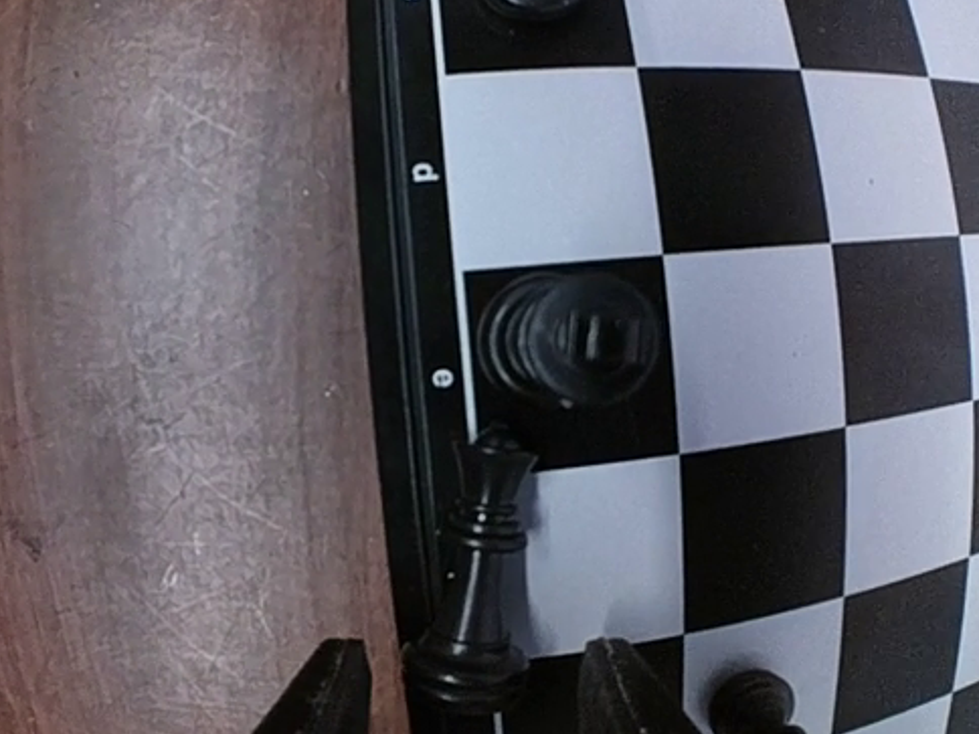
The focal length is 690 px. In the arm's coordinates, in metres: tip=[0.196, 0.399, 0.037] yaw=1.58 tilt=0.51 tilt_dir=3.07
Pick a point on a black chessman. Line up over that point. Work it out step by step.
Black chessman: pixel (464, 666)
Spot straight below the gripper: (474, 675)
Gap right in the image: about -0.002 m
Gap up in the image: about 0.003 m
Image right, in the arm's axes = (cos(yaw), sin(yaw)) = (cos(1.58), sin(1.58)) = (-0.009, 1.000)
Image up, in the arm's axes = (-sin(yaw), cos(yaw)) = (-1.000, -0.009)
Move = gap right * image right + gap up * image up = -0.002 * (-0.009, 1.000) + 0.003 * (-1.000, -0.009) = (-0.003, -0.002) m
Goal = tip + move = (0.196, 0.399) + (-0.003, -0.002) = (0.193, 0.397) m
Distance to move = sqrt((-0.003)^2 + (-0.002)^2) = 0.004 m
Already lined up (within 0.02 m)? 0.004 < 0.02, so yes
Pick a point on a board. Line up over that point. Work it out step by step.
Board: pixel (810, 120)
Spot straight below the gripper: (474, 675)
Gap right in the image: about 0.061 m
Gap up in the image: about 0.087 m
Image right, in the arm's axes = (cos(yaw), sin(yaw)) = (cos(1.58), sin(1.58)) = (-0.009, 1.000)
Image up, in the arm's axes = (-sin(yaw), cos(yaw)) = (-1.000, -0.009)
Move = gap right * image right + gap up * image up = 0.061 * (-0.009, 1.000) + 0.087 * (-1.000, -0.009) = (-0.088, 0.060) m
Goal = tip + move = (0.196, 0.399) + (-0.088, 0.060) = (0.108, 0.459) m
Distance to move = sqrt((-0.088)^2 + 0.060^2) = 0.107 m
Already lined up (within 0.02 m)? 0.107 >= 0.02, so no
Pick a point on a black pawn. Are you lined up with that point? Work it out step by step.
Black pawn: pixel (751, 708)
Spot straight below the gripper: (474, 675)
Gap right in the image: about 0.047 m
Gap up in the image: about -0.013 m
Image right, in the arm's axes = (cos(yaw), sin(yaw)) = (cos(1.58), sin(1.58)) = (-0.009, 1.000)
Image up, in the arm's axes = (-sin(yaw), cos(yaw)) = (-1.000, -0.009)
Move = gap right * image right + gap up * image up = 0.047 * (-0.009, 1.000) + (-0.013) * (-1.000, -0.009) = (0.013, 0.047) m
Goal = tip + move = (0.196, 0.399) + (0.013, 0.047) = (0.209, 0.446) m
Distance to move = sqrt(0.013^2 + 0.047^2) = 0.049 m
Lined up (within 0.02 m)? 0.049 >= 0.02, so no
